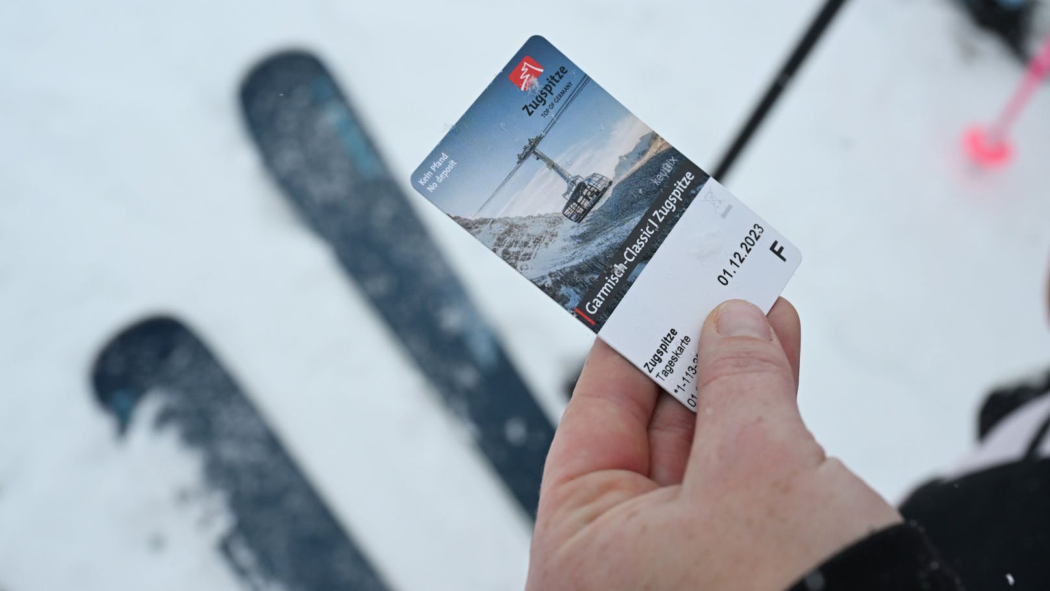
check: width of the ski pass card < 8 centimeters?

Yes.

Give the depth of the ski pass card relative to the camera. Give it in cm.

20.9 centimeters.

